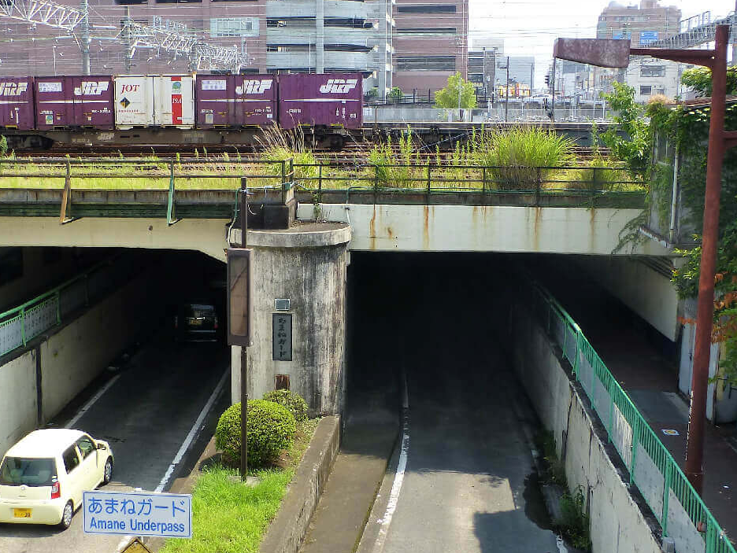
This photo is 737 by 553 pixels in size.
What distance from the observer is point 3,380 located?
623 inches

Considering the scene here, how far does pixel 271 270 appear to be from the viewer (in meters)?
15.7

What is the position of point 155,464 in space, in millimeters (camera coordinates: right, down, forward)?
(-4123, 3640, 15972)

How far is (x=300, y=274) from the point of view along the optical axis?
1575 centimetres

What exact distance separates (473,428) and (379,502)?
4698mm

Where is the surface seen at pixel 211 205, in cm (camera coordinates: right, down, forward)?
(-329, -148, 1718)

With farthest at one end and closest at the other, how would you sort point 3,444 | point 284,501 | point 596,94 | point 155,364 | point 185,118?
point 596,94, point 185,118, point 155,364, point 3,444, point 284,501

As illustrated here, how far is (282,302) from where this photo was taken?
15.8 meters

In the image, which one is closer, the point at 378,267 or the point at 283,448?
the point at 283,448

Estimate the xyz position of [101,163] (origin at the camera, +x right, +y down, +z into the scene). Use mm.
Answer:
(-5663, -2404, 17149)

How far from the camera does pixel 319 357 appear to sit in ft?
52.3

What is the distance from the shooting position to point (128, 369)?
860 inches

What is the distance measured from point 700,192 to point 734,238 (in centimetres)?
175

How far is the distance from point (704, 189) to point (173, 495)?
1047cm

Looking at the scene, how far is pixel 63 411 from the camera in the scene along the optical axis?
18.7 m

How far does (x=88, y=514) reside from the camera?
7936 millimetres

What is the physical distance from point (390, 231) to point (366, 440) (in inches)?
175

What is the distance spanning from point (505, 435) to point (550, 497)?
3199mm

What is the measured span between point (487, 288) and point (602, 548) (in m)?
18.1

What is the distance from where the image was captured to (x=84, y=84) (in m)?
32.2

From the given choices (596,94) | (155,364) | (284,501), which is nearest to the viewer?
(284,501)

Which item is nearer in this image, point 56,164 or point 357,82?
point 56,164
